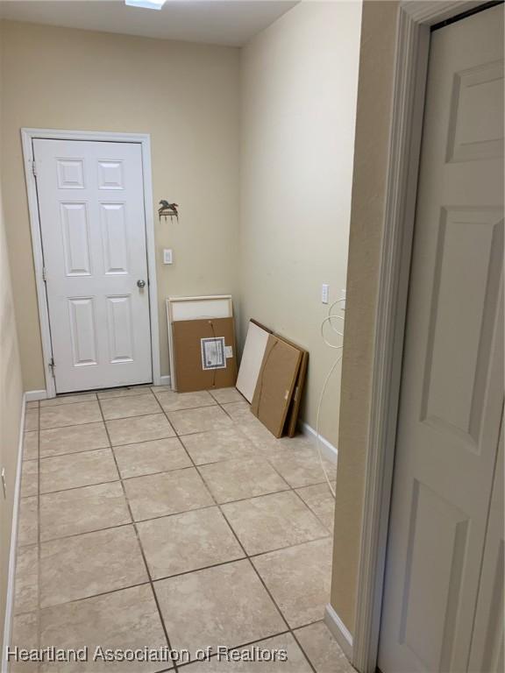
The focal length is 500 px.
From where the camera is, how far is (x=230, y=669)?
1.74 metres

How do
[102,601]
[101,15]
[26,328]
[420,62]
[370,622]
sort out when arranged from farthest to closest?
[26,328] → [101,15] → [102,601] → [370,622] → [420,62]

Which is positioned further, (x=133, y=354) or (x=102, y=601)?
(x=133, y=354)

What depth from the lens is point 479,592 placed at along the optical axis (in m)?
1.26

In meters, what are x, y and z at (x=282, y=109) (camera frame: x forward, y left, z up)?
(3.45, -0.21, 1.57)

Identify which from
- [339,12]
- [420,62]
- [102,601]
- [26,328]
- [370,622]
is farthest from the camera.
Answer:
[26,328]

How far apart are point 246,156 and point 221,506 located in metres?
2.82

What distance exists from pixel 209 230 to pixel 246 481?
2294 millimetres

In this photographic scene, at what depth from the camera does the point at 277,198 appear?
3639 millimetres

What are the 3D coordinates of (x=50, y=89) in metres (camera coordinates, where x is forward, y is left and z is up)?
(3.66, 1.48, 1.81)

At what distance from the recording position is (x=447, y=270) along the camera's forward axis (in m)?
1.26

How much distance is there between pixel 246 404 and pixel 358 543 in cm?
245

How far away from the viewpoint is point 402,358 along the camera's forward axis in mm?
1436

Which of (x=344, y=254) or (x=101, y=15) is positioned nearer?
(x=344, y=254)

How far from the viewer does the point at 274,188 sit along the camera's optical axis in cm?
367

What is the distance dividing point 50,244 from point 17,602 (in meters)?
2.70

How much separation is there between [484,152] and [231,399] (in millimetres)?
3293

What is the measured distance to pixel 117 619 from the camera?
1.94 m

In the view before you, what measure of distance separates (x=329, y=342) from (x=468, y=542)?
74.3 inches

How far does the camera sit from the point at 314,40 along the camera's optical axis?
2971mm

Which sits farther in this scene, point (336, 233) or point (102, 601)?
point (336, 233)

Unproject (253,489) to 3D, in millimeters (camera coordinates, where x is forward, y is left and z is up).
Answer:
(2850, -8, -875)

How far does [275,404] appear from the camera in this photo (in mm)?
3586
